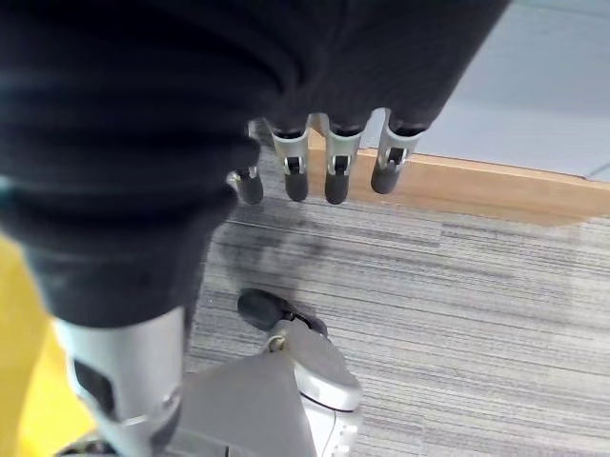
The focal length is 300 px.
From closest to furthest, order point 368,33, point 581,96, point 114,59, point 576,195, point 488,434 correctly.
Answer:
point 114,59
point 368,33
point 581,96
point 576,195
point 488,434

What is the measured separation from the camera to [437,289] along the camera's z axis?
59.5cm

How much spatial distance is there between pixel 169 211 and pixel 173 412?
2.70 inches

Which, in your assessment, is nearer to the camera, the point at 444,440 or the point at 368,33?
the point at 368,33

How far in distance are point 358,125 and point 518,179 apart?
421mm

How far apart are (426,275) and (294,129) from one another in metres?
0.561

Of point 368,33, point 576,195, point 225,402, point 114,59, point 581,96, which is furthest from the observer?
point 576,195

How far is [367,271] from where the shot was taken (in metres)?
0.607

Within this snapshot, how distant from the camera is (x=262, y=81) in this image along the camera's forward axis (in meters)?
0.062

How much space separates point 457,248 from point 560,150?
286mm

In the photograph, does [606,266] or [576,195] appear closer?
[576,195]

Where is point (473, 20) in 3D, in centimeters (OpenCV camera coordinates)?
(4.1, -5.0, 6.7)

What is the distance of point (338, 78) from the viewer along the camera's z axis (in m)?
0.081

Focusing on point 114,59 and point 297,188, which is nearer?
point 114,59

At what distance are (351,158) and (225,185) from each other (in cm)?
11.7

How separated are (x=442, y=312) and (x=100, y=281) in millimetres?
643

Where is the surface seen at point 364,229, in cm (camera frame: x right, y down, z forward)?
(15.2, -2.8, 61.6)

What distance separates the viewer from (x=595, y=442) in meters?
0.541

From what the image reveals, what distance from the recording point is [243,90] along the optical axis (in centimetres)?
6.0

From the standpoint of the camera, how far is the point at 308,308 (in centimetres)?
60.6

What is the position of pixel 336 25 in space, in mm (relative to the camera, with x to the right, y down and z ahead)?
(9, -44, 61)

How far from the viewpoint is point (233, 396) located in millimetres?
172

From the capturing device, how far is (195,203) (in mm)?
62
